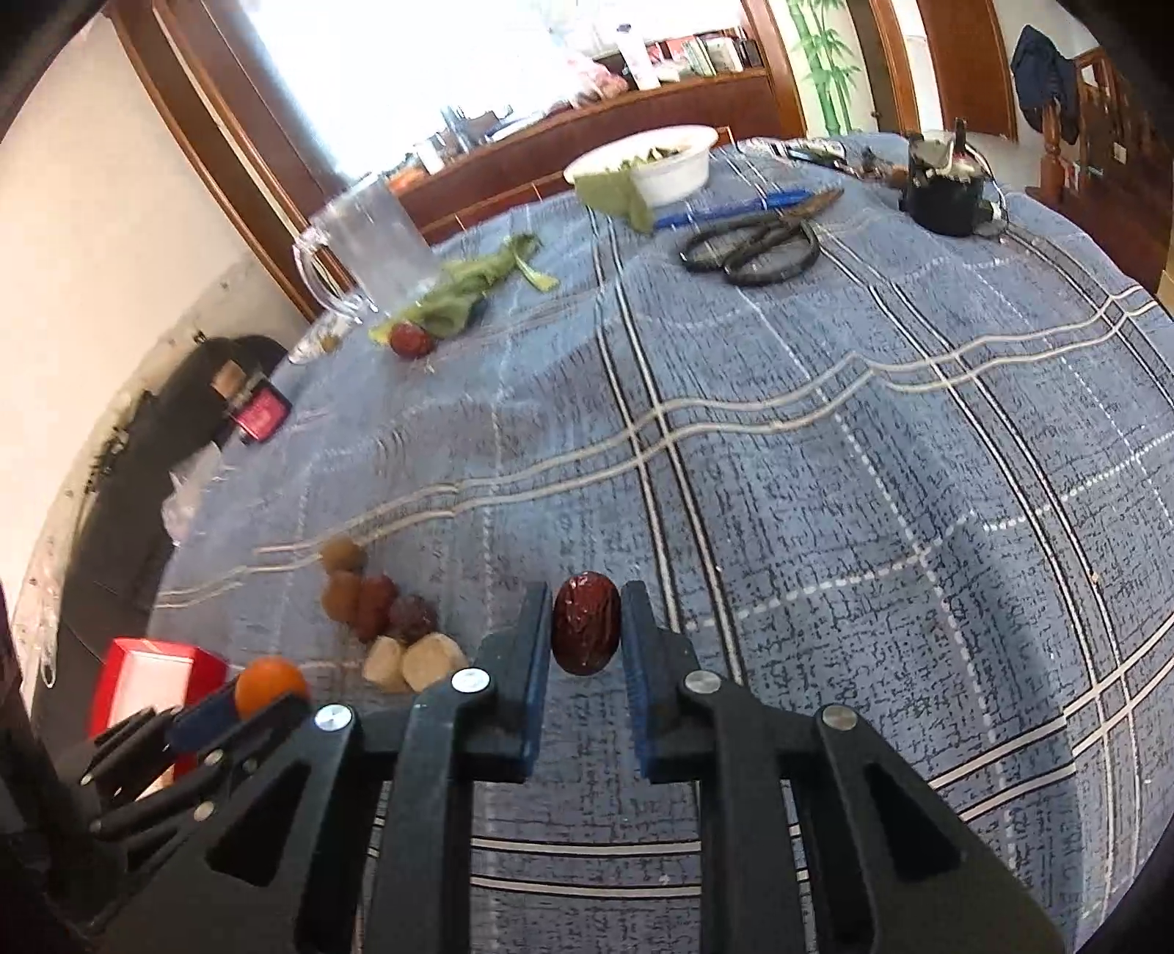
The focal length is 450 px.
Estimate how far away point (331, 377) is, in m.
0.39
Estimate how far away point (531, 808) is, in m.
0.11
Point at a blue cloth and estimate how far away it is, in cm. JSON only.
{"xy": [866, 521], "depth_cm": 12.8}
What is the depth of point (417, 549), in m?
0.20
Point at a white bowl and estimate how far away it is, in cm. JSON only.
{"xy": [666, 180], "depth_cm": 31.0}
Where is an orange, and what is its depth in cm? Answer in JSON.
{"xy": [266, 677], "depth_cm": 12.8}
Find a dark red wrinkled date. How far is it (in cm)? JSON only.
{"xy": [585, 641], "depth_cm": 11.0}
